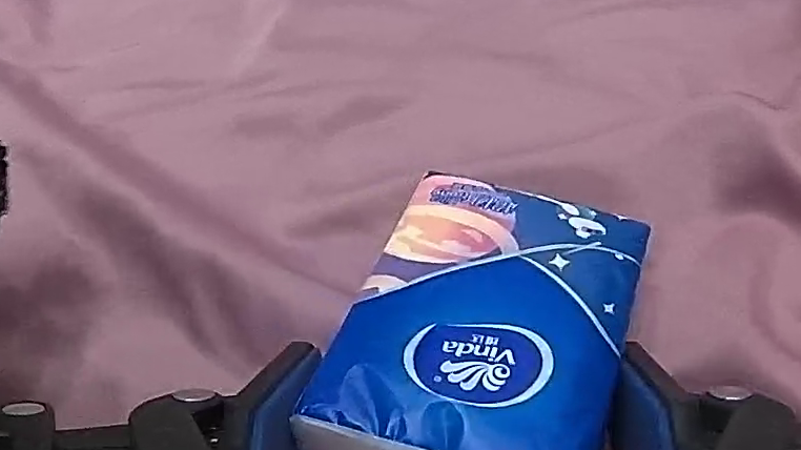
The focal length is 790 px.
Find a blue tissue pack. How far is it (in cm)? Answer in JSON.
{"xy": [463, 386], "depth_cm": 11.4}
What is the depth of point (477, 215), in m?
0.144
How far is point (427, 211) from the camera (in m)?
0.146
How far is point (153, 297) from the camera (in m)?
0.176
